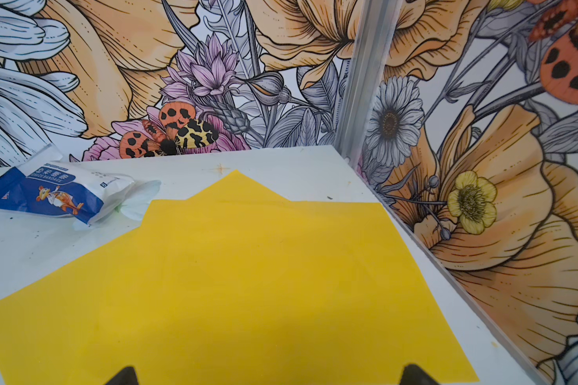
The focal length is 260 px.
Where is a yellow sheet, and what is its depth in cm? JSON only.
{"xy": [253, 290], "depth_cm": 24.3}
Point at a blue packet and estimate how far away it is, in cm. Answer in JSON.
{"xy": [44, 187], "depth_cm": 28.5}
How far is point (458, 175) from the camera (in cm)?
30.2
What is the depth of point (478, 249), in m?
0.29
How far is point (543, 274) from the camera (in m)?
0.23
